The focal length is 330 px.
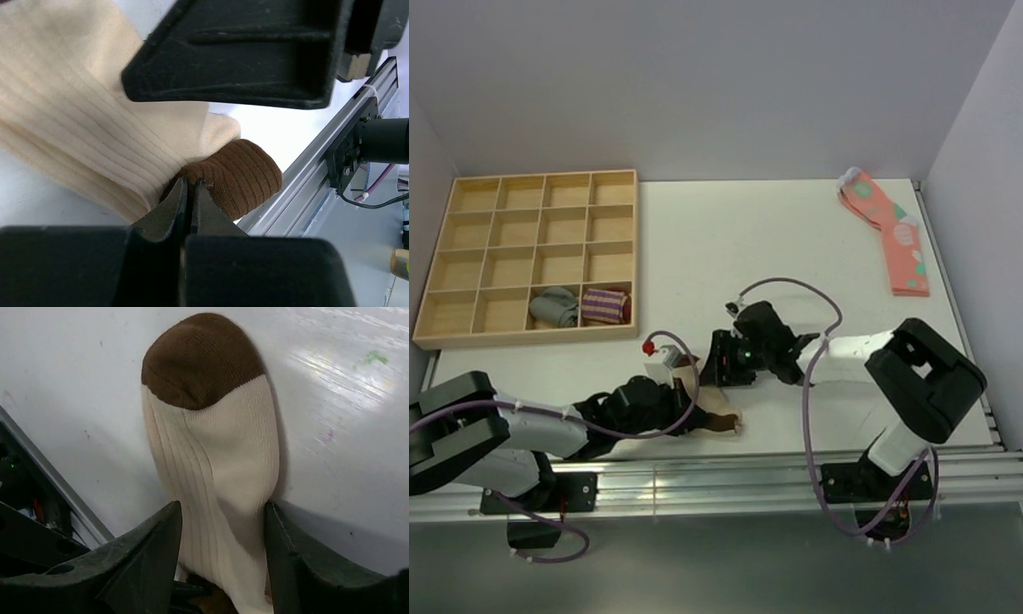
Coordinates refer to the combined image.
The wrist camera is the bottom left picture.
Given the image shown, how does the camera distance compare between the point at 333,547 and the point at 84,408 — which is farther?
the point at 84,408

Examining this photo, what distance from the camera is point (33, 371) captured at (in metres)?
0.32

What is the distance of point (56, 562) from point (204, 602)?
79 millimetres

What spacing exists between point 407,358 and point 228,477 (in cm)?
8.4

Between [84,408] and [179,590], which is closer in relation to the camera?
[179,590]

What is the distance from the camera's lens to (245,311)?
0.415ft

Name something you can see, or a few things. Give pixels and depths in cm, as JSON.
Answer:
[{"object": "cream sock", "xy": [223, 454], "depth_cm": 14.7}]

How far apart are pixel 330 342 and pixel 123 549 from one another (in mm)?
90

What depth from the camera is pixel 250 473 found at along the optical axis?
0.14 meters

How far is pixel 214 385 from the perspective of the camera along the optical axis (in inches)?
5.30

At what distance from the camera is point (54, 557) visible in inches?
6.47

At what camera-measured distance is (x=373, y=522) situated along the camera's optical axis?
0.370 ft

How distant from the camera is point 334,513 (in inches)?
4.86

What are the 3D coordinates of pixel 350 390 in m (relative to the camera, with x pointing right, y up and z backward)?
(0.048, 0.023, -0.105)

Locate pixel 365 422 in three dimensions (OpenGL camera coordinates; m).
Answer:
(0.053, 0.013, -0.105)

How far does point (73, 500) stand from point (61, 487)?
25 millimetres

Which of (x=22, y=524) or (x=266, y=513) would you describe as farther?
(x=22, y=524)

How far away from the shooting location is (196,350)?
5.33 inches
